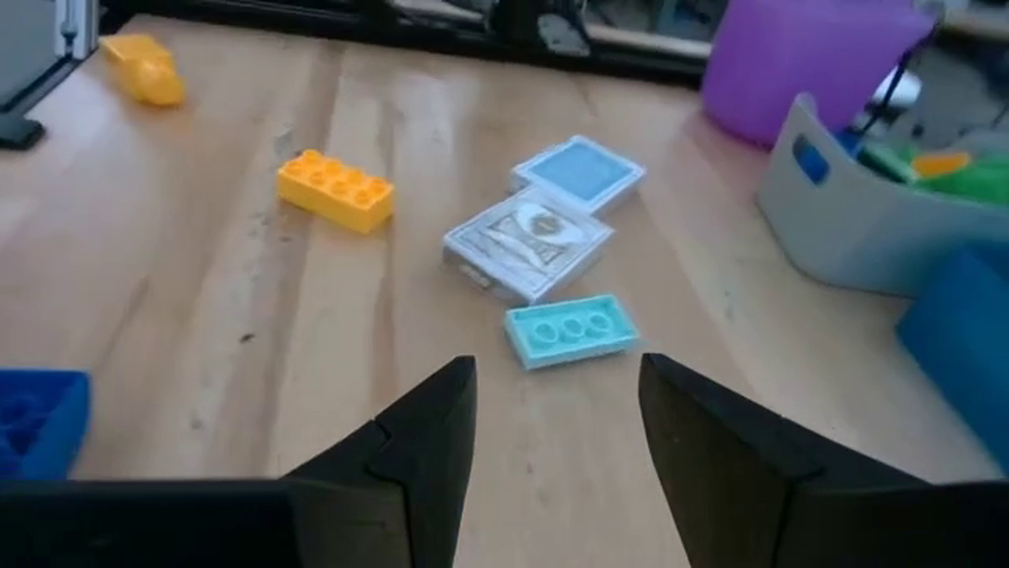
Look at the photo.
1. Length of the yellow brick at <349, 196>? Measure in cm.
6.9
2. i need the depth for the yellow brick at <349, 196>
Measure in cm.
29.5
